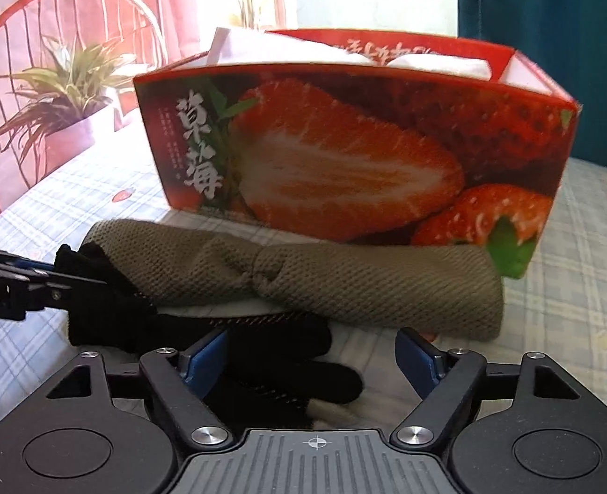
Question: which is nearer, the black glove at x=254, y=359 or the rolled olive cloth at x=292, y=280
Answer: the black glove

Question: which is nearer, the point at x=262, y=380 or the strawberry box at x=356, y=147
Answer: the point at x=262, y=380

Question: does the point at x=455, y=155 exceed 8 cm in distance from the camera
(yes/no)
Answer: yes

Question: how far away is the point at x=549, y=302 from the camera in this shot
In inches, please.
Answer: 7.5 in

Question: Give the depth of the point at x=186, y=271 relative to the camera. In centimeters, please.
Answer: 21.1 cm

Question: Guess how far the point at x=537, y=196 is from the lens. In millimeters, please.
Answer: 167 mm

